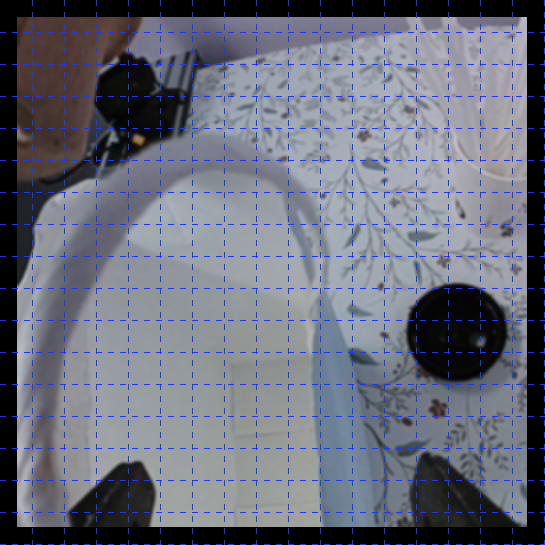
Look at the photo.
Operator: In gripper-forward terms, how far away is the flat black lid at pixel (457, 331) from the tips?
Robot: 9.4 inches
